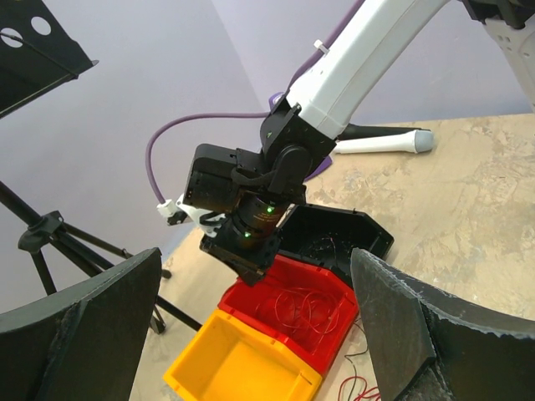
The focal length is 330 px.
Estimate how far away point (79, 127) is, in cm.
65.9
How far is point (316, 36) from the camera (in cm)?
80.9
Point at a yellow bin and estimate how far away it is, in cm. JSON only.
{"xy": [231, 362], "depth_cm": 50.7}
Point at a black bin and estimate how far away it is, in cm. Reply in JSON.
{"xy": [320, 234], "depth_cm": 62.7}
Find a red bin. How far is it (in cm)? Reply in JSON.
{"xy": [302, 305], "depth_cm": 53.4}
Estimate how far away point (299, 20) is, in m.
0.80
